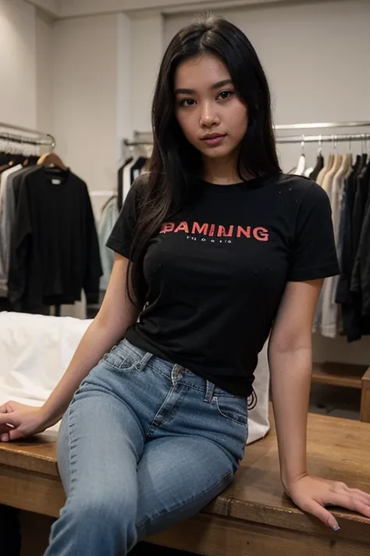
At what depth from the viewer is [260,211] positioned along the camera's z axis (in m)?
1.06

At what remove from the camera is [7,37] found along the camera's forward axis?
3094 millimetres

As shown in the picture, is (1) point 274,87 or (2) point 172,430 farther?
(1) point 274,87

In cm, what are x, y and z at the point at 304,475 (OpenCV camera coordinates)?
(21, 35, 103)

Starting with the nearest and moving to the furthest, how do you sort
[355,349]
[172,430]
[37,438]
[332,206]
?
[172,430] < [37,438] < [332,206] < [355,349]

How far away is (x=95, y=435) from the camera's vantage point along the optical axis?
907 mm

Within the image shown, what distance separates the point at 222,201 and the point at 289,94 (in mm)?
2292

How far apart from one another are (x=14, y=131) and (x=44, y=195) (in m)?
0.57

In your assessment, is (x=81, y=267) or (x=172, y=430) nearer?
(x=172, y=430)

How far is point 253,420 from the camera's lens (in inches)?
56.2

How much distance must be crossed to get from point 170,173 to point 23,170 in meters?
1.82

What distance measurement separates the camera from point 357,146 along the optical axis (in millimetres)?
2975

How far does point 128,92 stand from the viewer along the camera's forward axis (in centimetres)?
345

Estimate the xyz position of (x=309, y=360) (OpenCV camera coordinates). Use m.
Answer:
(0.22, 0.15, 1.05)

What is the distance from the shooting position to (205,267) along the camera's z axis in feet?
3.39

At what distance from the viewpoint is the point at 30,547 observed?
5.25 feet

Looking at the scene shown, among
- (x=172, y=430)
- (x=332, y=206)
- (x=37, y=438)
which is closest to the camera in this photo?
(x=172, y=430)

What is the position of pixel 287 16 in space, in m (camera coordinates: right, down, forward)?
(0.55, -1.40, 3.13)

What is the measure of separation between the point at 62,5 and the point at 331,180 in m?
1.92

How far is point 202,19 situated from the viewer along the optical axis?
1.07 m

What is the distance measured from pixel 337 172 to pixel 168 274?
5.73ft

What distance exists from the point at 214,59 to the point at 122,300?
1.61 feet

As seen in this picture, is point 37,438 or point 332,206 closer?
point 37,438
